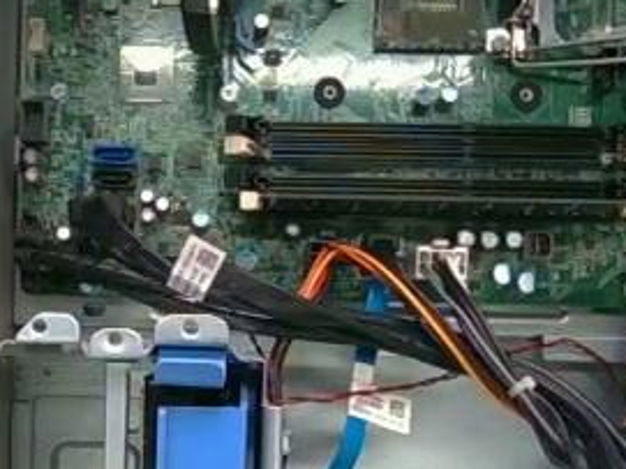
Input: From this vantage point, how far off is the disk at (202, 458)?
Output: 0.211 metres
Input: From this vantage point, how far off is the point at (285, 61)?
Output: 0.369 metres
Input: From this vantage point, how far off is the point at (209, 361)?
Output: 0.211 metres
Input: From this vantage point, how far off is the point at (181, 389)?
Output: 0.214 metres
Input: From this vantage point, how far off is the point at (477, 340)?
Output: 0.308 metres
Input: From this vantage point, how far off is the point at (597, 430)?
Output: 0.293 metres
